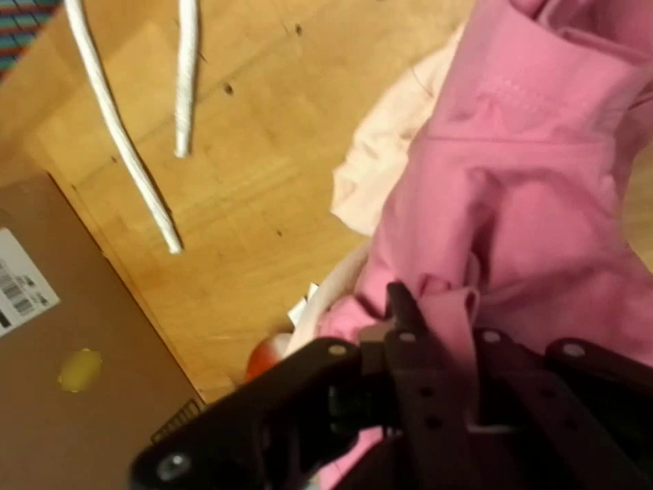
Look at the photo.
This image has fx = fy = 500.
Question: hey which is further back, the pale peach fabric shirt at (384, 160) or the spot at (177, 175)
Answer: Depth comparison of the pale peach fabric shirt at (384, 160) and the spot at (177, 175): the farther is the spot at (177, 175).

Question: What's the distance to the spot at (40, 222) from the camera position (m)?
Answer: The spot at (40, 222) has a depth from the camera of 0.606 meters.

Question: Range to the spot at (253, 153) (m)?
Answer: The depth of the spot at (253, 153) is 0.453 meters.

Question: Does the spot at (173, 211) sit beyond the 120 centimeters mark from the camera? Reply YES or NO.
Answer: NO

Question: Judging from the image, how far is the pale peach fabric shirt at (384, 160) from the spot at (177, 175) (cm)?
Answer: Taking depth into account, the pale peach fabric shirt at (384, 160) and the spot at (177, 175) are 24.6 centimeters apart.

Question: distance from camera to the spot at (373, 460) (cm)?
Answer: The spot at (373, 460) appears at a camera distance of 8.8 centimeters.

